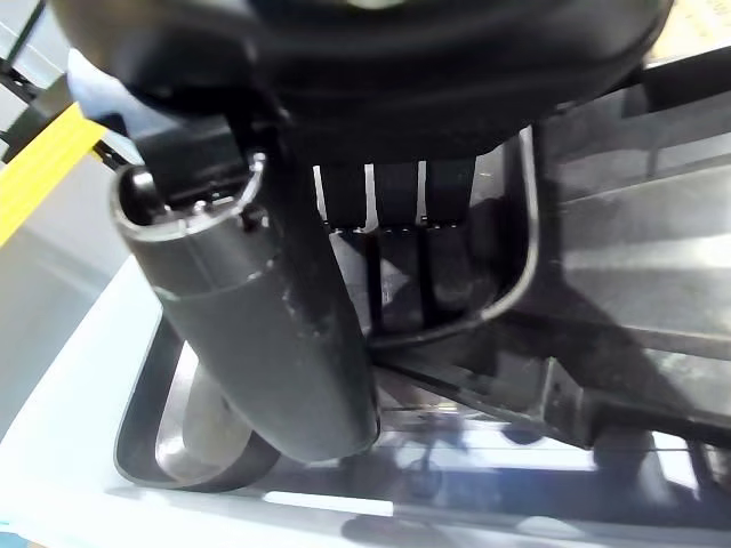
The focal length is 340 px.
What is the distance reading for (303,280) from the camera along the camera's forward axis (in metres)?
0.057

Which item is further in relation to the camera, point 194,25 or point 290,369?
point 290,369

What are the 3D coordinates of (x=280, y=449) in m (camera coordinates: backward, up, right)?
(-0.080, -0.038, -0.019)

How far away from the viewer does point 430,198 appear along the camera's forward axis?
4.37 inches

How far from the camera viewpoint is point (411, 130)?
2.46 inches

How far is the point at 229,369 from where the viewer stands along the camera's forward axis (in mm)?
62

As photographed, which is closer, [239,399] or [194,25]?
[194,25]

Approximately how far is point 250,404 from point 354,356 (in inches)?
0.88

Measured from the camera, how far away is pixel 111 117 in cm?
5.1

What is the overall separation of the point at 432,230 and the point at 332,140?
0.202ft

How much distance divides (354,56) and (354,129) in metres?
0.016

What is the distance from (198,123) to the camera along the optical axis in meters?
0.049

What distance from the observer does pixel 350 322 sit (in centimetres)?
6.9

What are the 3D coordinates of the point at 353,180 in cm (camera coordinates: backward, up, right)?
(-10.9, 3.2, -0.3)

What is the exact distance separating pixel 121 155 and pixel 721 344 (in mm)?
704

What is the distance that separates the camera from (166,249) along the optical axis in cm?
4.8

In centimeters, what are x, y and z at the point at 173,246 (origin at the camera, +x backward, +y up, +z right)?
(-4.7, 0.5, -2.6)

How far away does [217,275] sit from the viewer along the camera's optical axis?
5.0 centimetres

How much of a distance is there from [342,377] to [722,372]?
8.8 cm

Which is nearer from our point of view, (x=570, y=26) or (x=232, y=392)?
(x=570, y=26)

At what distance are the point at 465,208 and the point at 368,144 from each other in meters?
0.058
